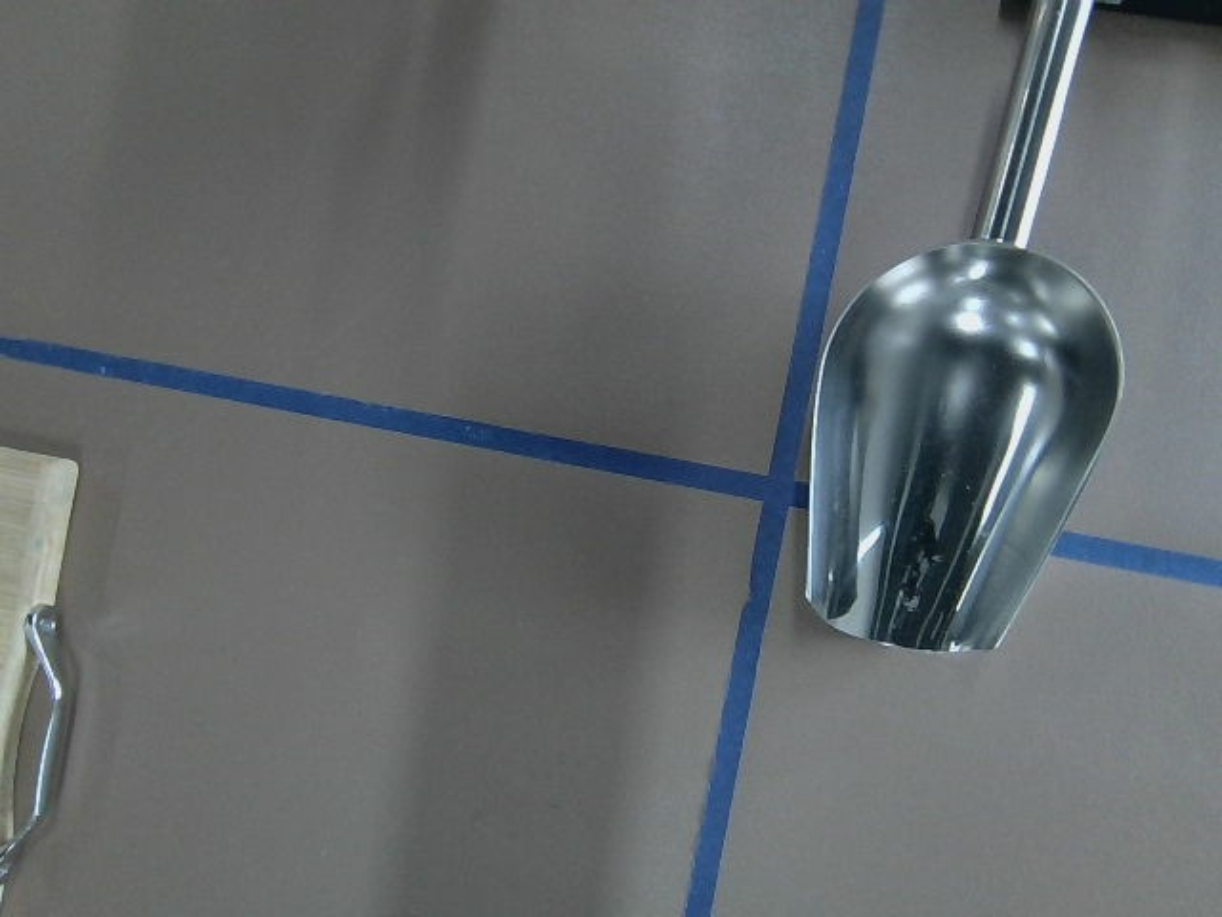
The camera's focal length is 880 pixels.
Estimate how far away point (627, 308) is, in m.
0.352
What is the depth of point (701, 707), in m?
0.344
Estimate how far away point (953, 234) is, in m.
0.339
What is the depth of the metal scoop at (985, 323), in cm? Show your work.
Physical size ≈ 8.5 cm
Edge pixels: (878, 280), (1122, 378)
Size in the image = √((1122 - 878)² + (378 - 280)²) = 263 px
Distance = focal length × physical size / size in the image = 880 × 8.5 / 263 = 28.4 cm
